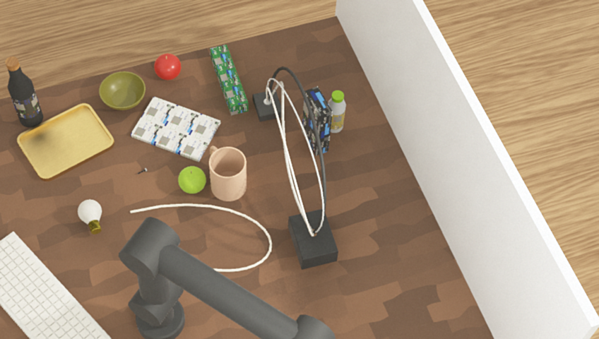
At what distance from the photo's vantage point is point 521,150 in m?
3.168

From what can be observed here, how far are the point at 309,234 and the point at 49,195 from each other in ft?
2.120

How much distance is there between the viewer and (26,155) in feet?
7.710

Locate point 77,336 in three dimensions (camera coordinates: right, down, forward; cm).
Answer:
(-49.3, 37.1, 210.2)

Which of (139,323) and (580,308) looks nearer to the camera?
(580,308)

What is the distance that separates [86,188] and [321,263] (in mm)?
608

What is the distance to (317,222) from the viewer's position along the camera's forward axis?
2.235m

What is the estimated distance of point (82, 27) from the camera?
3378 millimetres

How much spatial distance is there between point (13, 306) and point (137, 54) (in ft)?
4.545

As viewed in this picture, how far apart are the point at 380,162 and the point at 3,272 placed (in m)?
0.948

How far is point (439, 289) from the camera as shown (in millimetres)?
2214

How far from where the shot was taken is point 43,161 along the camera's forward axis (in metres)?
2.357

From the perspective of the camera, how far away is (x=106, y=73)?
251.2cm

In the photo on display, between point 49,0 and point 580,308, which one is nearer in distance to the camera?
point 580,308

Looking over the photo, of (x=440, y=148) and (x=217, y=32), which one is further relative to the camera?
(x=217, y=32)

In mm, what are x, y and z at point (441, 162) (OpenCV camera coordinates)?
(327, -15, 2173)

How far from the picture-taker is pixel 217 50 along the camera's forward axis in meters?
2.518
